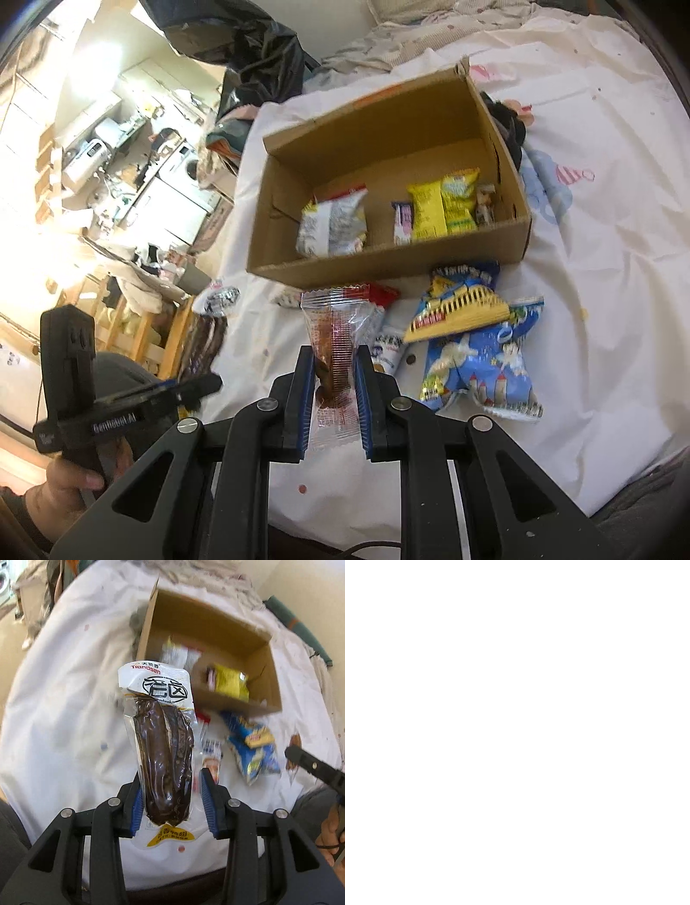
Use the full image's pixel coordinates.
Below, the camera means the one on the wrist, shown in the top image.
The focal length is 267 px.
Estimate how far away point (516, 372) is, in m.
0.13
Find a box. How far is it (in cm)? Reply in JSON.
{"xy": [388, 267], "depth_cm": 24.5}
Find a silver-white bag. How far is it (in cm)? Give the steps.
Position in the image: (332, 220)
Opposite edges: (300, 223), (365, 223)
Apparent size = 365 - 300 = 65 px
Real size ~ 7.8 cm
Distance from the camera = focal length * real size / apparent size = 267 * 7.8 / 65 = 32.0 cm
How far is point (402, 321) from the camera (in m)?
0.26
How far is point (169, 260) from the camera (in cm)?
201.4
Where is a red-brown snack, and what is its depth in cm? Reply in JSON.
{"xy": [332, 341], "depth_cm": 12.0}
